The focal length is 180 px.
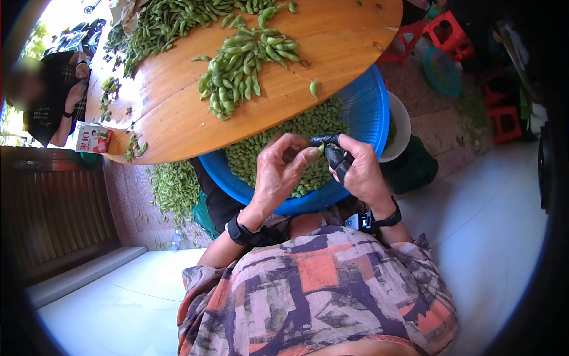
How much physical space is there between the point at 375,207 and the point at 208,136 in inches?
11.25

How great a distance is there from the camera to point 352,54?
249mm

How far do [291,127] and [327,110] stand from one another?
0.104 m

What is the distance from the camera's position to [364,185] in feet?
0.743

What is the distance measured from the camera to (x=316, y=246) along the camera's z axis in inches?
9.76

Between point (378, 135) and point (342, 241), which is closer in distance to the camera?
point (342, 241)

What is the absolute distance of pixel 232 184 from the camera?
37.9 centimetres

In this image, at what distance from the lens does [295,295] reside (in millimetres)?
194

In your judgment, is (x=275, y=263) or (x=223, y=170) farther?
(x=223, y=170)

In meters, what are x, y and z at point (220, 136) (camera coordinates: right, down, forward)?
(-0.087, -0.051, 0.280)

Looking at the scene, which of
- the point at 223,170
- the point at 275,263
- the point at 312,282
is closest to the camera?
the point at 312,282

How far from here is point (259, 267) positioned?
9.19 inches

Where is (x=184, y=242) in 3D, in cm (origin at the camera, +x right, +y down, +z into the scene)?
(-60.8, 50.3, 104.4)

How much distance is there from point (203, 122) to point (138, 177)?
1198mm

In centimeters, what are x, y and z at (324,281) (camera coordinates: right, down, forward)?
(6.7, 15.3, 20.3)

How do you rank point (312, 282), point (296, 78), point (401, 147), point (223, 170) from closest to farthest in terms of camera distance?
point (312, 282) → point (296, 78) → point (223, 170) → point (401, 147)

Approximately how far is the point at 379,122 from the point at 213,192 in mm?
393

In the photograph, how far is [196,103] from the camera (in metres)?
0.280

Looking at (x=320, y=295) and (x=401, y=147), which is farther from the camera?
(x=401, y=147)

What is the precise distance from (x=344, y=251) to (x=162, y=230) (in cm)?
128.1

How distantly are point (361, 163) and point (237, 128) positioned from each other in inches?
7.54

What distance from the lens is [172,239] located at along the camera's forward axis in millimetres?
1031

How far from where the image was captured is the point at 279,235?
1.027 ft
